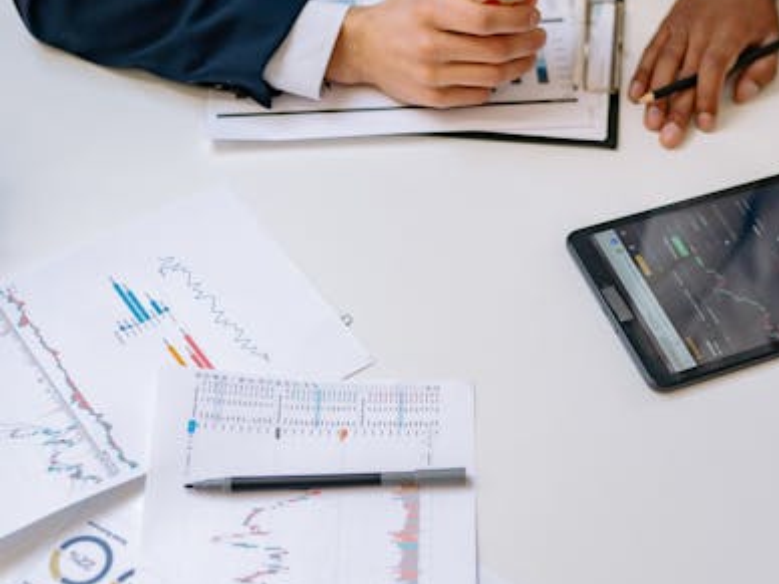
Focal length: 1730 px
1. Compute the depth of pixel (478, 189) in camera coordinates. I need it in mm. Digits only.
1233
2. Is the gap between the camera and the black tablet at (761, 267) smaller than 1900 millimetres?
Yes.
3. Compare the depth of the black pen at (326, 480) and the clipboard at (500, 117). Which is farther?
clipboard
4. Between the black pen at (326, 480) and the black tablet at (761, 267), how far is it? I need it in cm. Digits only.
34.2
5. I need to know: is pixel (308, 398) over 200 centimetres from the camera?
No.
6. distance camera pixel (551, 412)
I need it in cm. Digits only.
112.7
